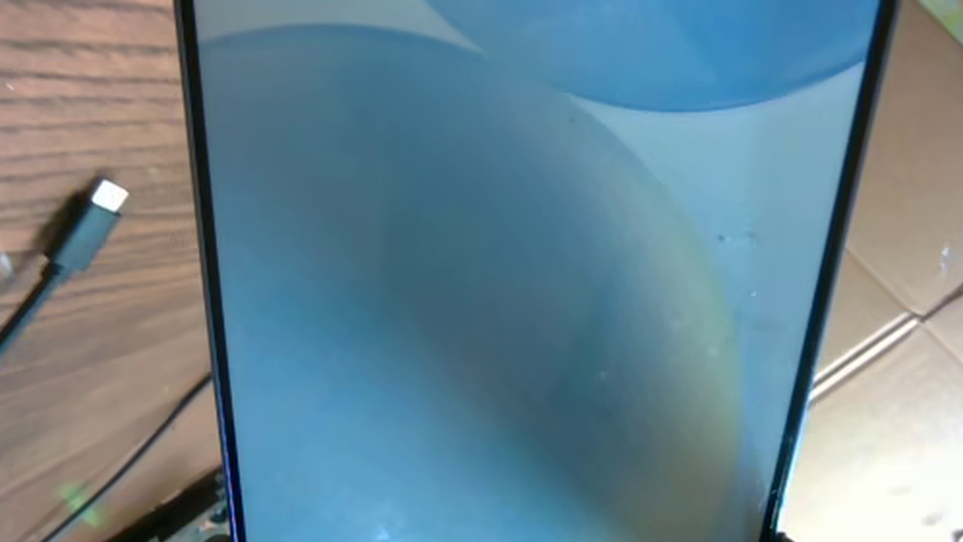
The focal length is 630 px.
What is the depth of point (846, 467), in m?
0.84
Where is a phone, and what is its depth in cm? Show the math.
Location: (526, 184)
Edge pixels: (213, 348), (817, 348)
Size in pixels = 817 - 213 = 604 px
Real size ~ 7.5 cm
Distance from the camera = focal length * real size / size in pixels = 630 * 7.5 / 604 = 7.8 cm
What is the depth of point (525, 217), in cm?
7.3
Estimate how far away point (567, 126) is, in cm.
6.9
